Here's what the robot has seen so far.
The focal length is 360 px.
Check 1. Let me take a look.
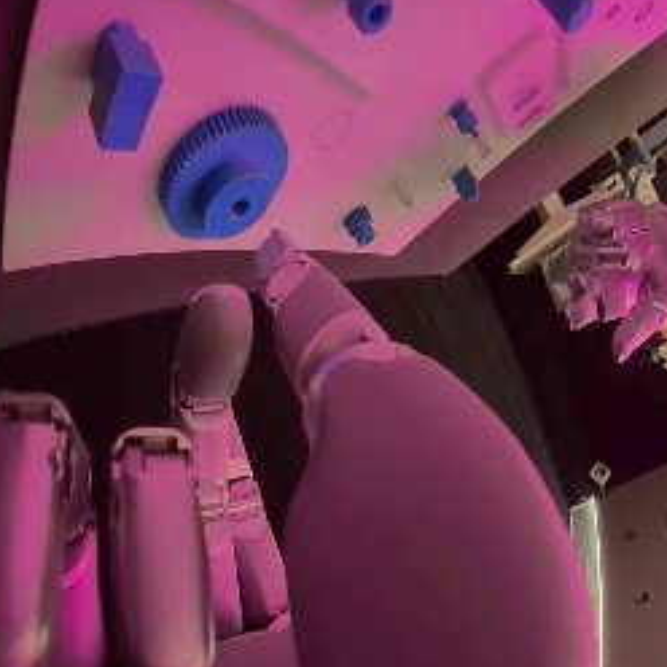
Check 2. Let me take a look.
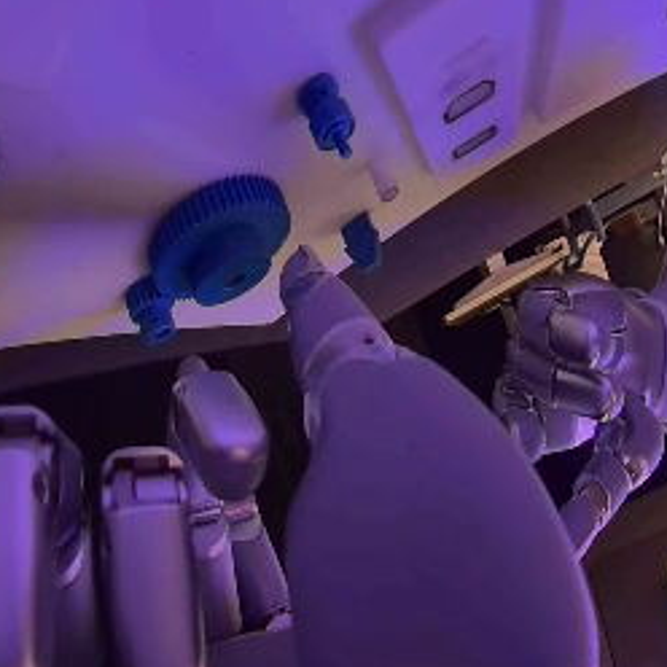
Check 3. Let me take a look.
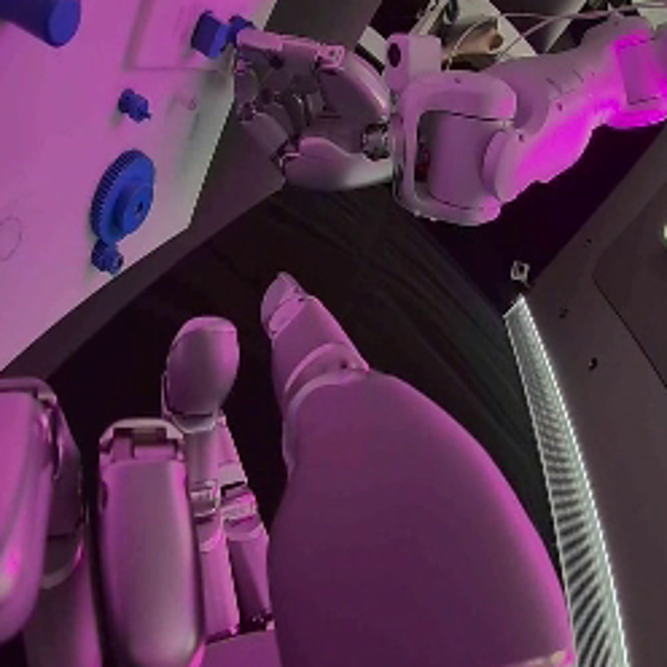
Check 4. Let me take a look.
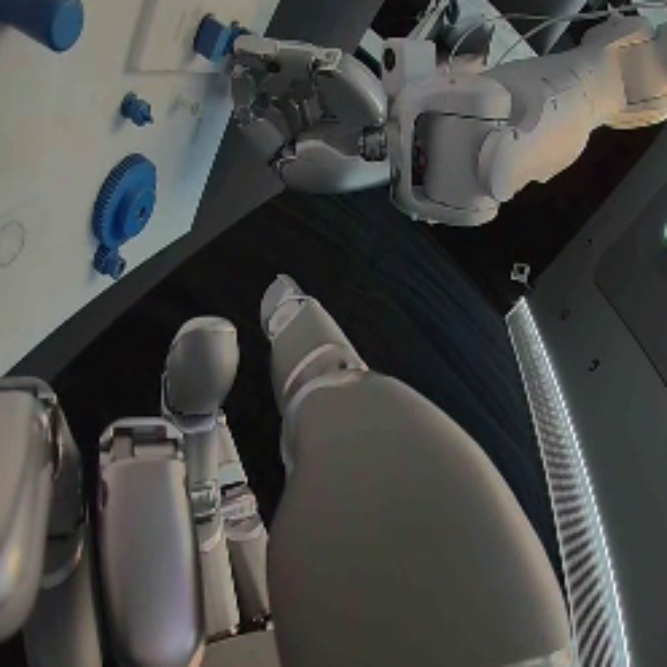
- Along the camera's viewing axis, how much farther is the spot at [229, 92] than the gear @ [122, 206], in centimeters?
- approx. 8cm
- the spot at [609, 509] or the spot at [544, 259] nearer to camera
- the spot at [609, 509]
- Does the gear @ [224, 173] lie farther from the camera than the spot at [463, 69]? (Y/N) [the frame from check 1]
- N
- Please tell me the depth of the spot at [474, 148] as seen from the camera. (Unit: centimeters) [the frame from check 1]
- approx. 30cm
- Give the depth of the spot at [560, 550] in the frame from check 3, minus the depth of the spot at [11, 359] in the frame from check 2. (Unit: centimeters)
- 122cm
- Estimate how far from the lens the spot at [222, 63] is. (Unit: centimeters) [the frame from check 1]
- approx. 12cm
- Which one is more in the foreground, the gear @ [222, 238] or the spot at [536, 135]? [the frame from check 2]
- the gear @ [222, 238]
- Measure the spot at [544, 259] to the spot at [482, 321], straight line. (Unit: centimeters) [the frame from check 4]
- approx. 81cm
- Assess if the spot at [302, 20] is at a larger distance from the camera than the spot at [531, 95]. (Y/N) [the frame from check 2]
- N
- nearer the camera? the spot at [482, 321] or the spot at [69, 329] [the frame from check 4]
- the spot at [69, 329]
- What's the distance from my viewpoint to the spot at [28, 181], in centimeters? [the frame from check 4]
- approx. 14cm
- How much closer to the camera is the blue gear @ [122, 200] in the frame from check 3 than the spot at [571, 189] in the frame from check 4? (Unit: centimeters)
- 220cm
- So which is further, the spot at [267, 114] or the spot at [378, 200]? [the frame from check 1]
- the spot at [378, 200]
